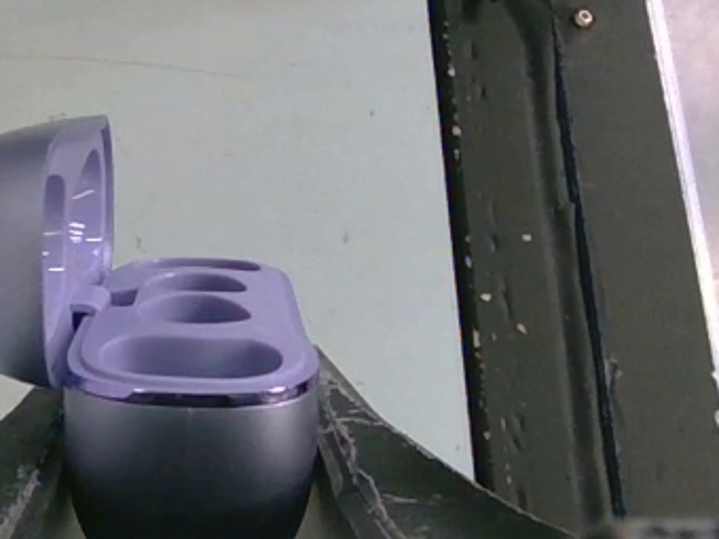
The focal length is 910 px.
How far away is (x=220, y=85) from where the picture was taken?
0.422 meters

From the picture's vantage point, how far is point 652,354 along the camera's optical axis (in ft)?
1.470

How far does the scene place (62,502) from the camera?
9.5 cm

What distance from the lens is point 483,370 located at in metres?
0.420

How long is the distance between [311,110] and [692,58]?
215 millimetres

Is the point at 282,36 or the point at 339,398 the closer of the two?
the point at 339,398

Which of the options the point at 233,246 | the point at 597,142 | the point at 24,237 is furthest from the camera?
the point at 597,142

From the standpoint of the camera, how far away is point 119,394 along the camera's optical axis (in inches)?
3.43

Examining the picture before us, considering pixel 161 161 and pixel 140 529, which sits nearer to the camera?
pixel 140 529

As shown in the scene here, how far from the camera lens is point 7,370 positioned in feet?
0.301

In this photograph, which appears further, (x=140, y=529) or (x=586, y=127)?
(x=586, y=127)

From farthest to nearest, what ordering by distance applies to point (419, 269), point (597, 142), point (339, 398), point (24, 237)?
point (597, 142)
point (419, 269)
point (339, 398)
point (24, 237)

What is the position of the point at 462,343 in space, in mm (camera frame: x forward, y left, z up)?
(423, -44, -33)

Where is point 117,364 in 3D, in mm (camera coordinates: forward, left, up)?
(94, 26, -10)

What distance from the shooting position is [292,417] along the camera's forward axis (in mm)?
92

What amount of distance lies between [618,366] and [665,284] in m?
0.051

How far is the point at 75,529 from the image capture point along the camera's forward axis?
0.339ft

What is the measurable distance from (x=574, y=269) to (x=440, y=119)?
0.313 feet

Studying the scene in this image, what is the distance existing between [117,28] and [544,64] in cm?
21.6

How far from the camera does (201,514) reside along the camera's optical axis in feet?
0.294

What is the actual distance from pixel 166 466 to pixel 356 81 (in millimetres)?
376

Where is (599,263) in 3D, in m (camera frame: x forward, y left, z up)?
(0.454, -0.111, 0.003)

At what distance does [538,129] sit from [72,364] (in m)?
0.400
